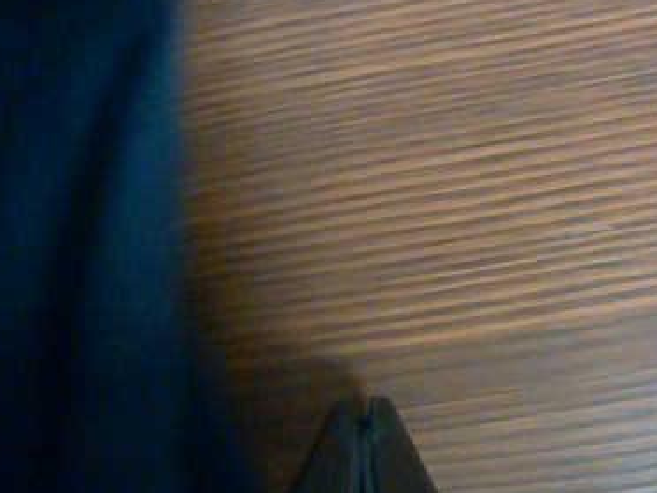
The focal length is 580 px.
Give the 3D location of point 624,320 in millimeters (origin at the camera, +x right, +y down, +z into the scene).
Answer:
(52, 13, 98)

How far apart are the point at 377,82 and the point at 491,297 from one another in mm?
47

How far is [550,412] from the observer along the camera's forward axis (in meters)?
0.099

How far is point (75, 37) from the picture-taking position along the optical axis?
4.83 inches

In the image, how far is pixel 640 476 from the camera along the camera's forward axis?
0.095 metres

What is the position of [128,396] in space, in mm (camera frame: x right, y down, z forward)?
(-37, 28, 111)

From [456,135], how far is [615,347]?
4.8cm

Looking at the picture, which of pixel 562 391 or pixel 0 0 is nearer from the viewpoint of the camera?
pixel 562 391

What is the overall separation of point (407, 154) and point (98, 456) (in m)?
0.081

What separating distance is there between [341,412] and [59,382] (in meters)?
0.059

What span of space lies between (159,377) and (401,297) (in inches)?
1.89

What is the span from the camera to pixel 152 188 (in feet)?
0.378

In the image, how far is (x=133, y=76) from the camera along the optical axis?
0.388ft

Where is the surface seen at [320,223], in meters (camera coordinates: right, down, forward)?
(-0.001, -0.004, 0.110)

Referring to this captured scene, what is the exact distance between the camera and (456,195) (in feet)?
0.346

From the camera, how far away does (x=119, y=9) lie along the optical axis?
0.121 m

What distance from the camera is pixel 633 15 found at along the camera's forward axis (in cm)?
10.3

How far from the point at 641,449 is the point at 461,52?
3.10 inches

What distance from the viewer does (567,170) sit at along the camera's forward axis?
102 mm

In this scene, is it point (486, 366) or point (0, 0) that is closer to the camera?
point (486, 366)

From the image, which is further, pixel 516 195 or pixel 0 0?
pixel 0 0
